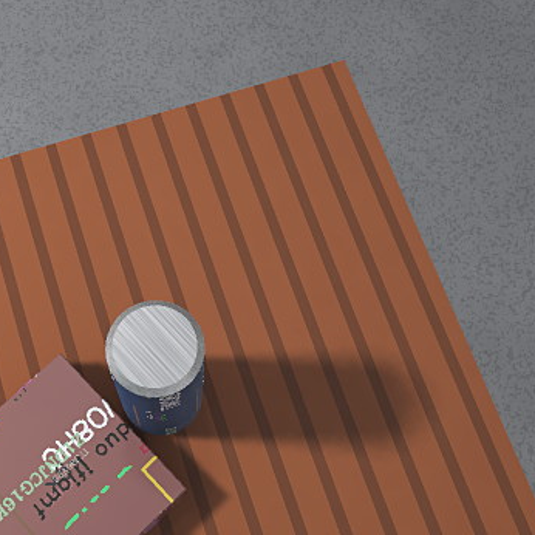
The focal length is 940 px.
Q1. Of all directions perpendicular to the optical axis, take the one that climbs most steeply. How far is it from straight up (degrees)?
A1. about 70°

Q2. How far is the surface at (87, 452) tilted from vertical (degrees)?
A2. about 90°

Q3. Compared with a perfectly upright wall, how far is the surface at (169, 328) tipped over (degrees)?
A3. about 90°

